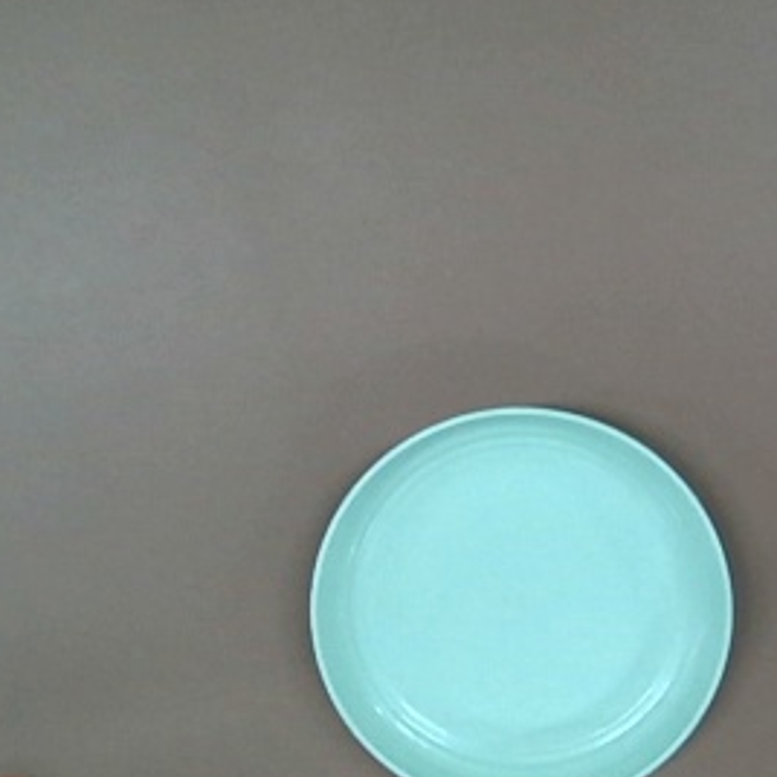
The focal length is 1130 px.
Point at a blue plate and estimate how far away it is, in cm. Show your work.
Position in the image: (520, 595)
Edges: (311, 611), (732, 611)
Size in pixels = 732 − 311 = 421 px
Physical size ≈ 19.9 cm
Distance = focal length × physical size ÷ size in pixels = 1130 × 19.9 ÷ 421 = 53.4 cm
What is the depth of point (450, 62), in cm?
50.9
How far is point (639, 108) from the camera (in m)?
0.512
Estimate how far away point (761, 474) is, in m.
0.540
